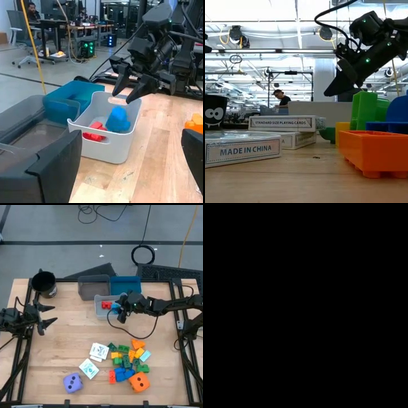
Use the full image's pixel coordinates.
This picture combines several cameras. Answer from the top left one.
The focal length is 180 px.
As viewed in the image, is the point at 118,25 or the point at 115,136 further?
the point at 118,25

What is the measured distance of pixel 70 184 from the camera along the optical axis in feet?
0.290

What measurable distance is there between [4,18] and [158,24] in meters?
6.129

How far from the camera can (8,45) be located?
5670mm

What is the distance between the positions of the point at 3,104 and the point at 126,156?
2.519 metres

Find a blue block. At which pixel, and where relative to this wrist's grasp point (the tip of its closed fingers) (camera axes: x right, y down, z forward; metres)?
(117, 119), offset (0.021, 0.024, 0.326)

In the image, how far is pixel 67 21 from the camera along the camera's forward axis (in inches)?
151.79

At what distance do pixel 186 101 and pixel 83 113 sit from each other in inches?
17.43

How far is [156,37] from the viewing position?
418mm

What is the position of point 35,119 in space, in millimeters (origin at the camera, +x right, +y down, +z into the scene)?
(-175, 48, 501)

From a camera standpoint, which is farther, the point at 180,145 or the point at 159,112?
the point at 159,112

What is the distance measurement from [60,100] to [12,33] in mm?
3963

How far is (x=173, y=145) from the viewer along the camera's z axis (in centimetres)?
44.3

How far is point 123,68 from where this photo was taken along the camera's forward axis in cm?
44.6

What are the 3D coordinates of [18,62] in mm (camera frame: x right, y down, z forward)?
(-1863, -874, 4256)

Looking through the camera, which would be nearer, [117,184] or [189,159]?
[189,159]

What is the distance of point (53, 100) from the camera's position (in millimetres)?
490

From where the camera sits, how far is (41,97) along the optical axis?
1.622 ft
